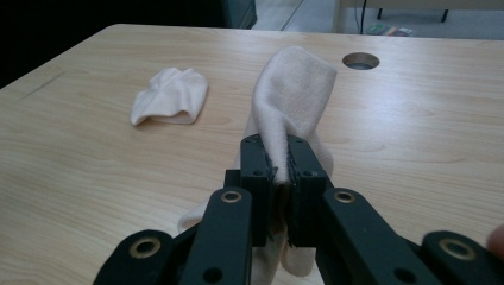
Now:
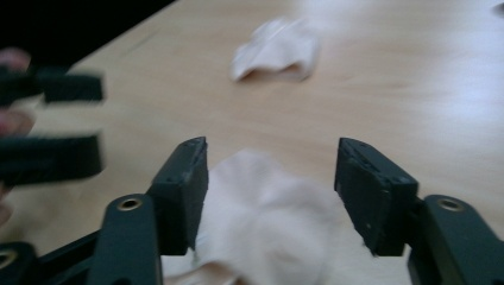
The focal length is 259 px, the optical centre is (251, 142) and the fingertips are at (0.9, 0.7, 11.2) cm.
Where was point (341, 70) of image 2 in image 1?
[224, 113]
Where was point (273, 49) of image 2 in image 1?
[165, 97]
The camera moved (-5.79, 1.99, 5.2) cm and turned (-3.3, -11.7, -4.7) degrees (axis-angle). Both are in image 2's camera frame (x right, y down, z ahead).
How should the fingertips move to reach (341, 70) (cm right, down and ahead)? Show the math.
Same point in image 1: (224, 113)
Lens distortion: small
With the camera's turn undone = (224, 113) rotated by (3.3, 11.7, 4.7) degrees = (280, 98)
Parallax in x = 280 - 341 = -61 px
Pixels from centre = 280 - 251 = 29 px
Depth = (focal length · move right - pixels from centre · move ahead) / parallax = (259 · (-5.79) - 29 · 5.2) / (-61) = (-1499.61 - 150.8) / (-61) = -1650.41 / (-61) = 27.1 cm
Right of the camera = (x - centre x) · depth / focal length = (341 - 251) · 27.1 / 259 = 9.4 cm
Down from the camera = (y - centre y) · depth / focal length = (70 - 142) · 27.1 / 259 = -7.5 cm
Offset = (right, down, depth) - fingertips = (9.4, -7.5, 27.1) - (0.9, 0.7, 11.2) = (8.5, -8.2, 15.9) cm
Between the fingers? no
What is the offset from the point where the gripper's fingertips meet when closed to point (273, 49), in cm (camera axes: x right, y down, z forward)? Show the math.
Same point in image 1: (165, 97)
Lens distortion: small
With the camera's turn undone = (165, 97) rotated by (3.3, 11.7, 4.7) degrees = (224, 79)
Parallax in x = 224 - 273 = -49 px
Pixels from centre = 224 - 251 = -27 px
Depth = (focal length · move right - pixels from centre · move ahead) / parallax = (259 · (-5.79) - (-27) · 5.2) / (-49) = (-1499.61 - (-140.4)) / (-49) = -1359.21 / (-49) = 27.7 cm
Right of the camera = (x - centre x) · depth / focal length = (273 - 251) · 27.7 / 259 = 2.4 cm
Down from the camera = (y - centre y) · depth / focal length = (49 - 142) · 27.7 / 259 = -9.9 cm
Offset = (right, down, depth) - fingertips = (2.4, -9.9, 27.7) - (0.9, 0.7, 11.2) = (1.5, -10.6, 16.5) cm
Between the fingers? no
